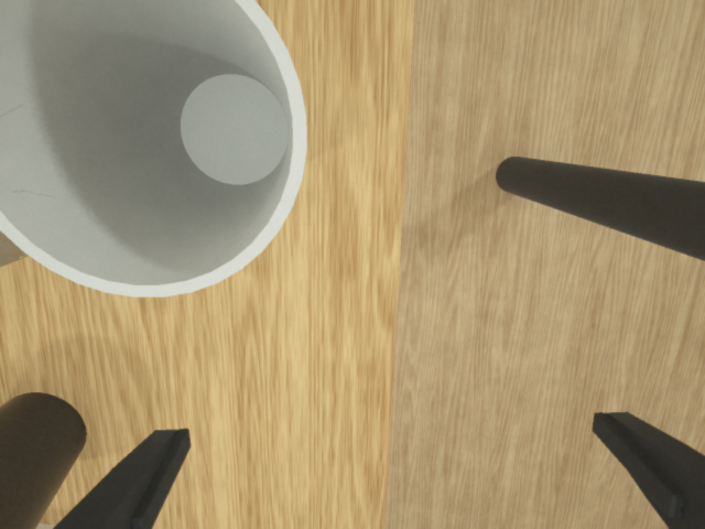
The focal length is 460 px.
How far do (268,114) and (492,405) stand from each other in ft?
4.257

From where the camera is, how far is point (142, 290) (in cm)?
10.8

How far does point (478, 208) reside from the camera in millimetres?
1163

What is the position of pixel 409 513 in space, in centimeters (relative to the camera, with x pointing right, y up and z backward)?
(17.6, -77.1, -142.2)

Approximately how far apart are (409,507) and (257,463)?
134.3 cm

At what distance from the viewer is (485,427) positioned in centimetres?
134.6

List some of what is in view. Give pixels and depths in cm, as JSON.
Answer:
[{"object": "cup", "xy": [145, 139], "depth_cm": 17.2}]

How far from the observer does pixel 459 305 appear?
1235 millimetres

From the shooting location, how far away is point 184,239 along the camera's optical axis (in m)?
0.138

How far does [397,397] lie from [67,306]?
116.7 centimetres

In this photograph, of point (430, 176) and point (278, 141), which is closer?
point (278, 141)

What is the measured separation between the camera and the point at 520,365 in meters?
1.293

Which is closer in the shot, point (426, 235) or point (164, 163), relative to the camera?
point (164, 163)

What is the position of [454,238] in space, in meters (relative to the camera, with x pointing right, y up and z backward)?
(0.263, 0.067, -1.182)

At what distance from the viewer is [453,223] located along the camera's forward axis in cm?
117.1

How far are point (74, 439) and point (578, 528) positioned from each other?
5.533ft

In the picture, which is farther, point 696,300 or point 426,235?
point 696,300

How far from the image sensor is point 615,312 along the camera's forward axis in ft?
4.132
